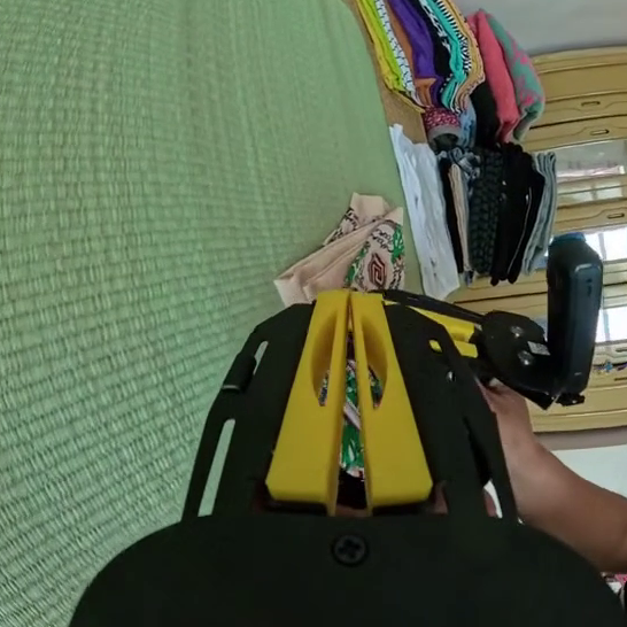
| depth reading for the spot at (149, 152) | 0.166 metres. |
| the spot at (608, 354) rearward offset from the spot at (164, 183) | 0.898 metres. |
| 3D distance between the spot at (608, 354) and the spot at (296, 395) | 1.664 metres. |
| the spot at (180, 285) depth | 0.182 metres. |
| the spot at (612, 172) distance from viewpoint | 0.893 metres. |
